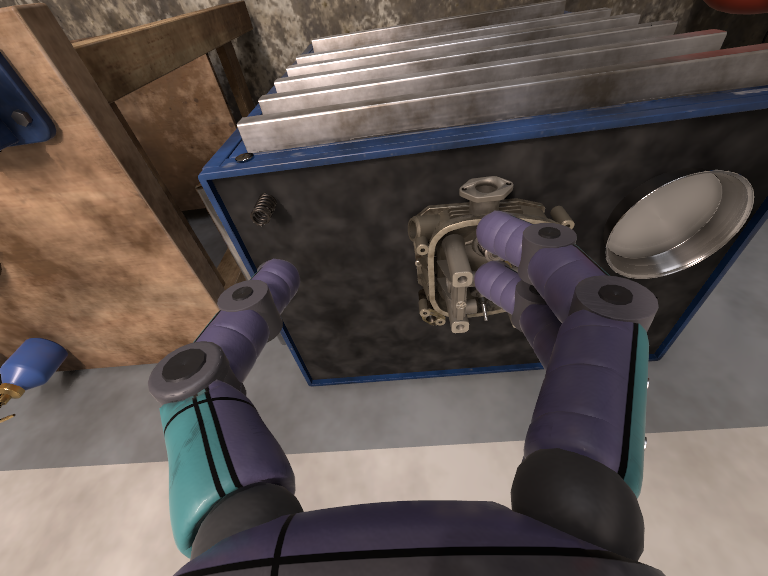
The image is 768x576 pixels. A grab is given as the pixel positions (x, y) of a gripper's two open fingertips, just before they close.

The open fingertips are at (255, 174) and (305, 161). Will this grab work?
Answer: No

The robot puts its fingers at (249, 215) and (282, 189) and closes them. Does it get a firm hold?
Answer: Yes

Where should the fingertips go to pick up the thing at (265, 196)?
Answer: [[249, 195], [283, 212]]

